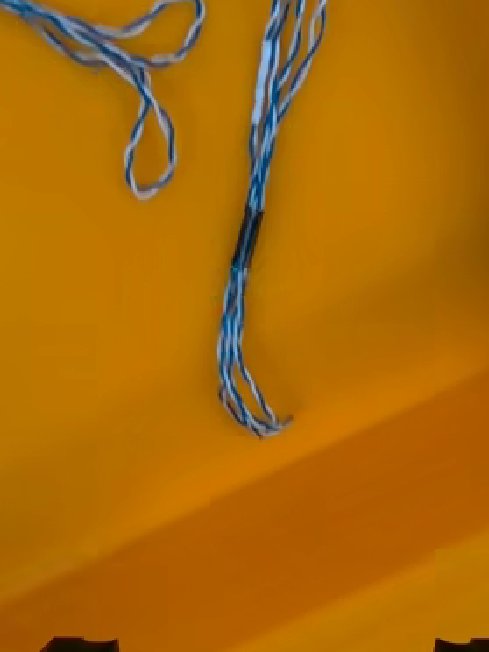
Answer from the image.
Measured from the camera, point (x=349, y=530) is 21.1 cm away.
The distance between the lens and point (x=283, y=461) is 24.4 cm.
The z-distance from the camera to point (x=113, y=449) is 23.5 cm.
Measured from the camera, point (x=134, y=521) is 24.6 cm away.
Point (x=153, y=111) is at a depth of 19.8 cm.
In this image, the depth of point (x=135, y=114) is roughly 19.8 cm.
